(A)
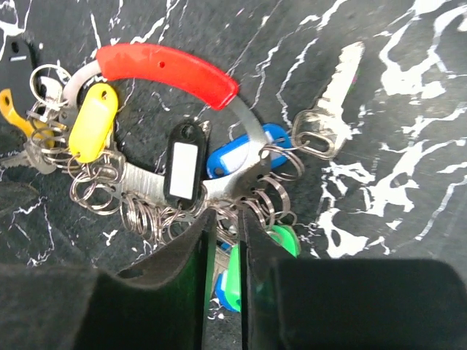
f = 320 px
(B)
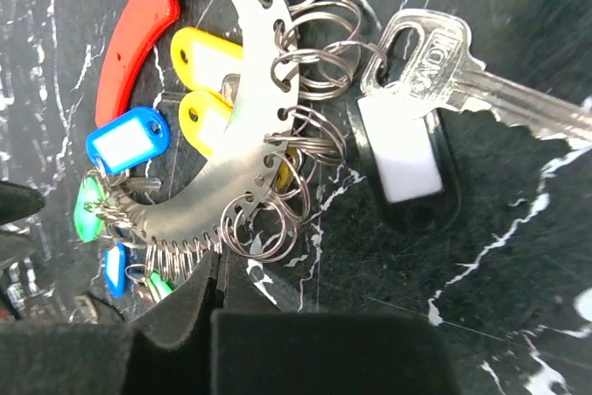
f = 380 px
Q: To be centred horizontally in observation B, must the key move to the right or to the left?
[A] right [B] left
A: B
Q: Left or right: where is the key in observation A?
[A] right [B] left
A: A
